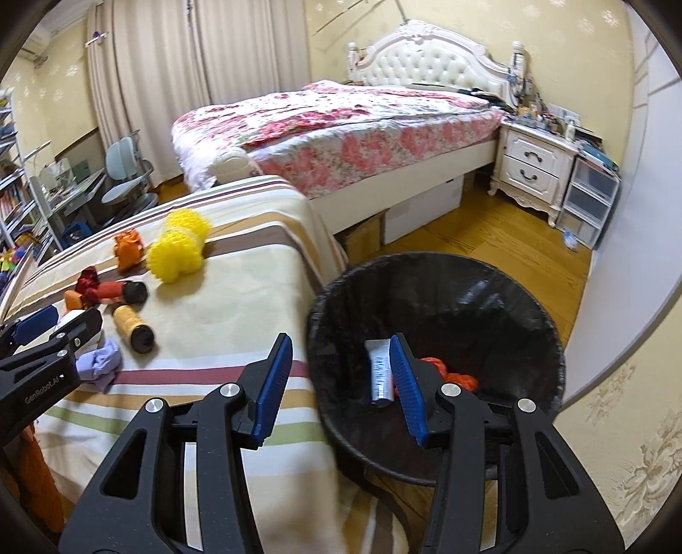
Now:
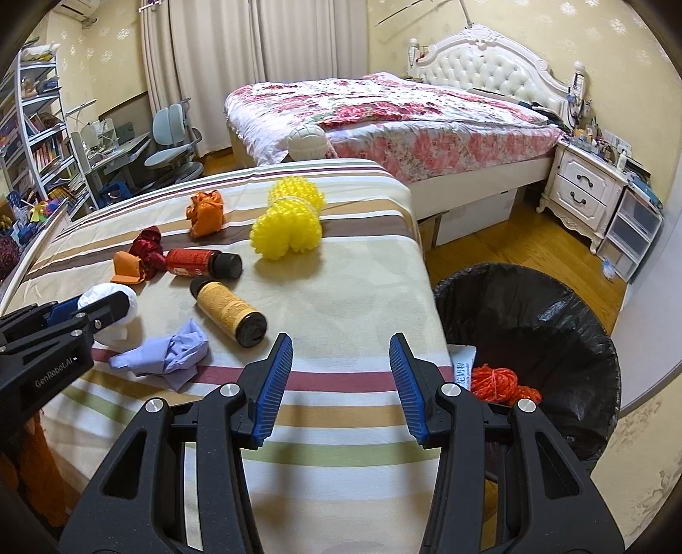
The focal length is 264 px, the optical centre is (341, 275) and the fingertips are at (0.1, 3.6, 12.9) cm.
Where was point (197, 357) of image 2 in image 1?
[113, 364]
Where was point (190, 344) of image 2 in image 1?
[106, 354]
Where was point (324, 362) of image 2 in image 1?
[192, 360]
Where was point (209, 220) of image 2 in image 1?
[128, 255]
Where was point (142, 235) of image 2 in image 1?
[82, 274]
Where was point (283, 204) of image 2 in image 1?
[168, 235]
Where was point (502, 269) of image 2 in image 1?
[409, 259]
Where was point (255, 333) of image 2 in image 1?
[143, 341]
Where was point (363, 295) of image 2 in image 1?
[230, 302]
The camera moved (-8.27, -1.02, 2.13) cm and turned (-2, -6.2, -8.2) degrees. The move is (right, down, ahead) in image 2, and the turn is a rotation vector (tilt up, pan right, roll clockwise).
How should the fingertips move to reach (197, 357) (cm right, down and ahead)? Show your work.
Match in image 1: (113, 364)
Lens distortion: too large to triangulate
Estimated depth ≈ 13.5 cm
Right of the camera ≈ -8.6 cm
Down from the camera ≈ 4.9 cm
From the fingertips = (right, down, depth) − fingertips = (-8.6, 4.9, 13.5) − (0.1, 3.6, 12.9) = (-8.7, 1.3, 0.6) cm
Between the fingers? no
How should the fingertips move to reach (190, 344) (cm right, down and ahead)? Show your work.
Match in image 1: (106, 354)
Lens distortion: too large to triangulate
Estimated depth ≈ 13.3 cm
Right of the camera ≈ -8.9 cm
Down from the camera ≈ 4.1 cm
From the fingertips = (right, down, depth) − fingertips = (-8.9, 4.1, 13.3) − (0.1, 3.6, 12.9) = (-9.0, 0.5, 0.4) cm
Between the fingers? no
